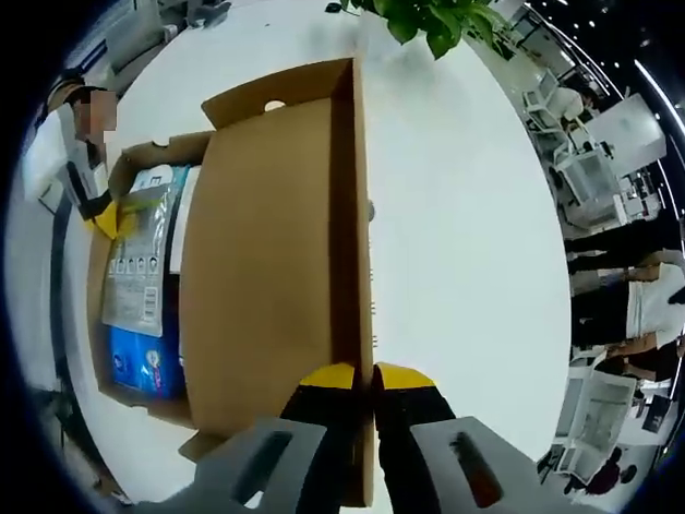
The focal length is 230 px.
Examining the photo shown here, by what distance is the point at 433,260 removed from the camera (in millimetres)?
313

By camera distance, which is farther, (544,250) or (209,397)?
(544,250)

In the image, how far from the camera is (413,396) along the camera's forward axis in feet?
0.236

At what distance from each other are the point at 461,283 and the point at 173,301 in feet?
1.249

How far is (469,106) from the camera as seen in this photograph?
437mm

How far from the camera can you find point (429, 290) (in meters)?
0.302

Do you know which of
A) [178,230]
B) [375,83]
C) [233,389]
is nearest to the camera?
[233,389]

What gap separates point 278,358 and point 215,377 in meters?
0.063

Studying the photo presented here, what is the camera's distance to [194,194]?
17.4cm

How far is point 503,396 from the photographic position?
0.968ft

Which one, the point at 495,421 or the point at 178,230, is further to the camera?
the point at 495,421

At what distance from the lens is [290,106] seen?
179 millimetres

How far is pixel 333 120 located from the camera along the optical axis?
6.55 inches

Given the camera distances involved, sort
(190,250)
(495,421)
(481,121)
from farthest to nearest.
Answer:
(481,121)
(495,421)
(190,250)

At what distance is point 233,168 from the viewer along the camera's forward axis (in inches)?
6.73

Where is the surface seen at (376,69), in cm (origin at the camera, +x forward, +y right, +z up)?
(38.9, 6.9, 42.6)

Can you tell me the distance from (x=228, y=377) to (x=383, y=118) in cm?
42.7

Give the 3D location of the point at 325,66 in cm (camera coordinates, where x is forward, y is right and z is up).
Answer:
(14.7, -1.8, 16.3)

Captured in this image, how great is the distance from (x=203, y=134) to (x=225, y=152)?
0.175ft

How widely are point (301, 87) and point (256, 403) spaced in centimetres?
25.8

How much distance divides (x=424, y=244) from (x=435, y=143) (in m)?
0.210

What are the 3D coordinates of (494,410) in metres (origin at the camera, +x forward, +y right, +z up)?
(0.285, 0.277, -0.287)

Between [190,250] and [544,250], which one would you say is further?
[544,250]
